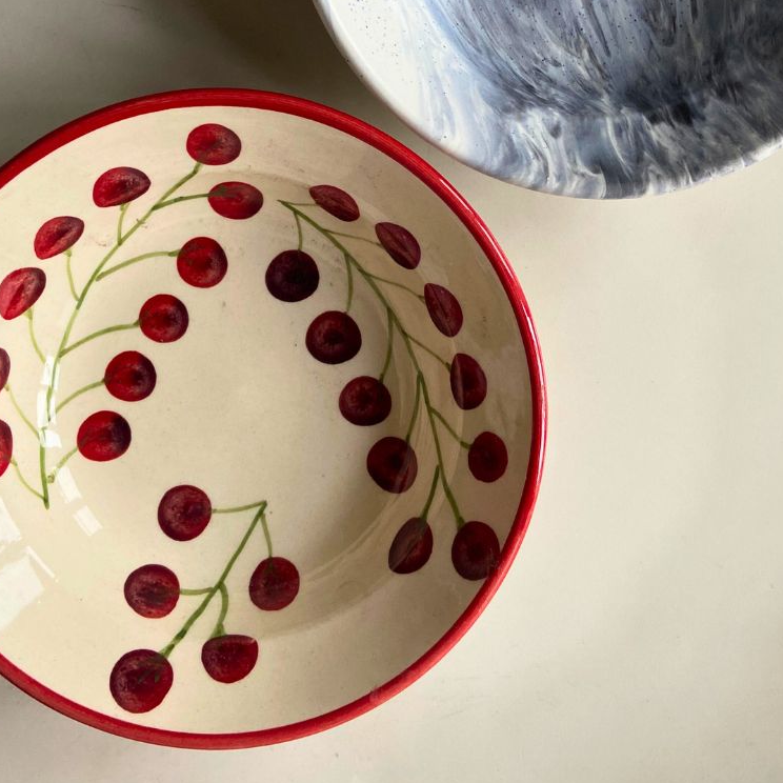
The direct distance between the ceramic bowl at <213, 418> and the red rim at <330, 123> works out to 9.6 centimeters.
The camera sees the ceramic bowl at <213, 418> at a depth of 42.0 centimeters.
